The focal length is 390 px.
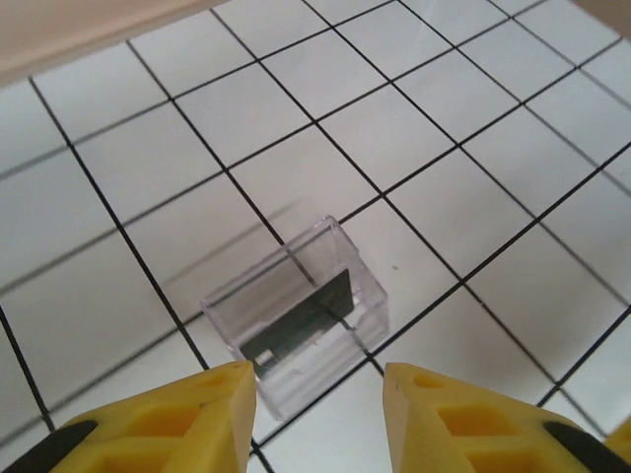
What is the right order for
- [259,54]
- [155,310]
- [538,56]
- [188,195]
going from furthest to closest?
[538,56], [259,54], [188,195], [155,310]

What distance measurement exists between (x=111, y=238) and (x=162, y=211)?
0.04 meters

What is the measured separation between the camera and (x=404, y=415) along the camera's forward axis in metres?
0.07

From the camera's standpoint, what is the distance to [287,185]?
0.34 m

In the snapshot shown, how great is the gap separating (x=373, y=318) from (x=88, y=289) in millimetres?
217

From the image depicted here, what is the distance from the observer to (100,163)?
13.44 inches

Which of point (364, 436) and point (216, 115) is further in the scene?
point (216, 115)

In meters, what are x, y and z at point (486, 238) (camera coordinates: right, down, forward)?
(0.149, 0.000, 0.336)

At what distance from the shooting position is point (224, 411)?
0.07 metres

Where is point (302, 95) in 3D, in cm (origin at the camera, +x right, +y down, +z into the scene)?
(-1.2, -14.5, 39.2)

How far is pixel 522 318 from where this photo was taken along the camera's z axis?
0.31 metres

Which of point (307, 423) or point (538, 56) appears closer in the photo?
point (307, 423)

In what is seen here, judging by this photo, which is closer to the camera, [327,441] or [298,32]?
[327,441]

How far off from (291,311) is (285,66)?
282mm

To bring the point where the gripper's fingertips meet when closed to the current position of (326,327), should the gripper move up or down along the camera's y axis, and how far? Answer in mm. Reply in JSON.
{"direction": "down", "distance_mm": 29}

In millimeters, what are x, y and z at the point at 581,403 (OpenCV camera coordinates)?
(196, 121, 282)

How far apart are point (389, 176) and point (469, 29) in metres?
0.24

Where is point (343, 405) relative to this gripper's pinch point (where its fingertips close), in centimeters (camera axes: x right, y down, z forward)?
(1.9, 8.2, 17.7)

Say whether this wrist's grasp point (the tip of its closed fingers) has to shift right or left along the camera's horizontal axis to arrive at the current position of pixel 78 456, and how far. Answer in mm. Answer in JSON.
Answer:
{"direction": "left", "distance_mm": 35}

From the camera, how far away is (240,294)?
299 mm

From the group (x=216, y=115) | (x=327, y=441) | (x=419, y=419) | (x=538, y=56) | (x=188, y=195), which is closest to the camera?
(x=419, y=419)

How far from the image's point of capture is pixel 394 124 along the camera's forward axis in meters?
0.38

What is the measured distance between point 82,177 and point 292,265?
0.20m

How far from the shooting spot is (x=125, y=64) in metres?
0.39

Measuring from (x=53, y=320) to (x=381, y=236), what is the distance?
25.8 centimetres

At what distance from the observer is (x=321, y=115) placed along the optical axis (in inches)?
15.04

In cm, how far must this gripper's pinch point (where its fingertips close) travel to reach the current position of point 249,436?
2.0
